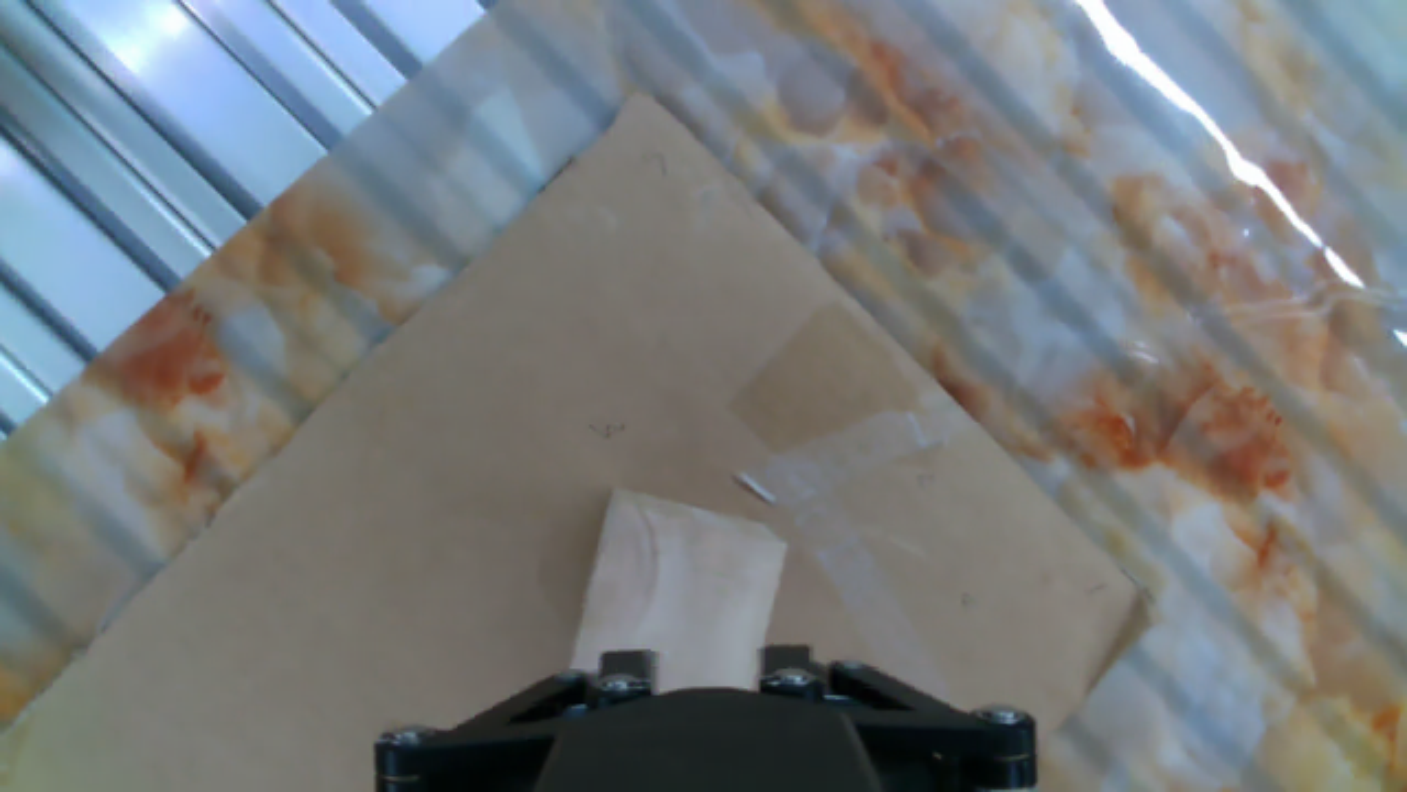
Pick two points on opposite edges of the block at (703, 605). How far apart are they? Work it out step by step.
Physical size: about 6.0 cm
Edge pixels: (590, 577), (770, 622)
Size in the image = sqrt((770 - 590)^2 + (622 - 577)^2) = 186 px
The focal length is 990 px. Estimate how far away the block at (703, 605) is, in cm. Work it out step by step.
Distance from the camera = focal length * physical size / size in the image = 990 * 6.0 / 186 = 31.9 cm
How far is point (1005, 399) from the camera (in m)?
0.403
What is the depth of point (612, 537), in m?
0.321
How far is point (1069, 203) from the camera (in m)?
0.405
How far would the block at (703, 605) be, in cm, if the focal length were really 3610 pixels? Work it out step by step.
Distance from the camera = focal length * physical size / size in the image = 3610 * 6.0 / 186 = 116.5 cm
